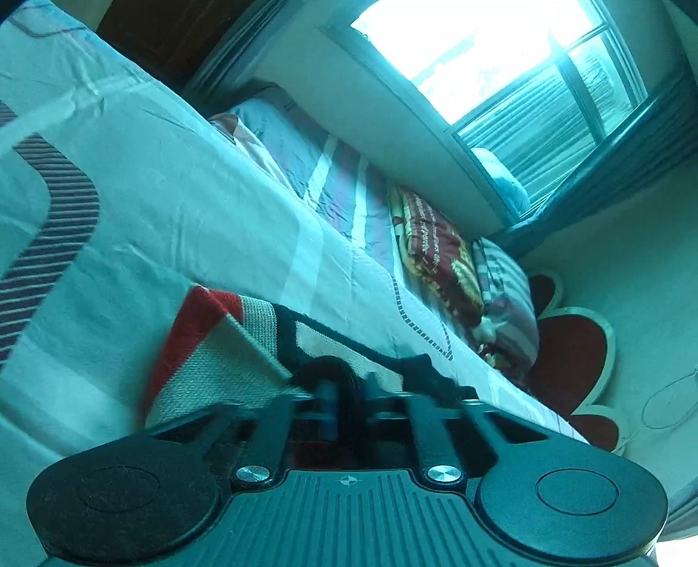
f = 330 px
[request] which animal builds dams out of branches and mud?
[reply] a beaver
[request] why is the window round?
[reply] it isn't round, it has straight edges and corners
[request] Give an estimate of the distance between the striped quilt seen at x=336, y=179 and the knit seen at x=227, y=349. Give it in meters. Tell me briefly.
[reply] That's roughly 1.13 metres.
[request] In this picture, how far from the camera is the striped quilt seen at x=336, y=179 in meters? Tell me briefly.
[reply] It's roughly 1.15 metres from the lens.
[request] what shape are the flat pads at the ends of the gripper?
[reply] rounded, almost circular
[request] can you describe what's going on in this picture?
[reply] it's a tilted view of a bedroom with a bluish tint, with a gripper in front of a knitted piece of fabric lying on a patterned sheet. behind it there's more striped bedding and some pillows, next to a bright window with curtains.
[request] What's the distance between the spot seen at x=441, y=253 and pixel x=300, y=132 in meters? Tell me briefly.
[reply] Estimated: 0.73 metres.
